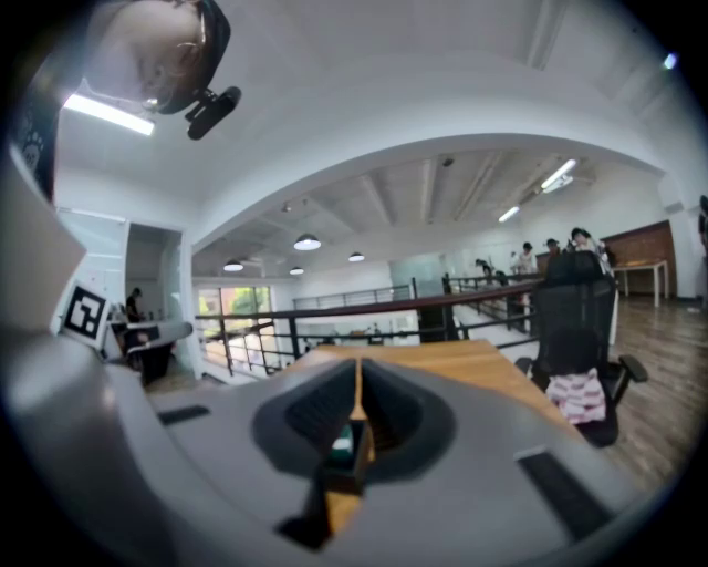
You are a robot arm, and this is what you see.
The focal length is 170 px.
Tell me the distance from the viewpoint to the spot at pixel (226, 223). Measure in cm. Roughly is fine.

175 centimetres

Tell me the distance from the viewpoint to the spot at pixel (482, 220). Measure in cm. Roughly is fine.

542 centimetres

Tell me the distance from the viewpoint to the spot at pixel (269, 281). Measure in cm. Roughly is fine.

631 centimetres

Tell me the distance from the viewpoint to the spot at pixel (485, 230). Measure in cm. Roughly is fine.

535 centimetres

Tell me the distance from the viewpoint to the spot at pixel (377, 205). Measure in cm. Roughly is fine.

484 centimetres

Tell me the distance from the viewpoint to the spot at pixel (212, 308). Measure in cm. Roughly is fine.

505 centimetres

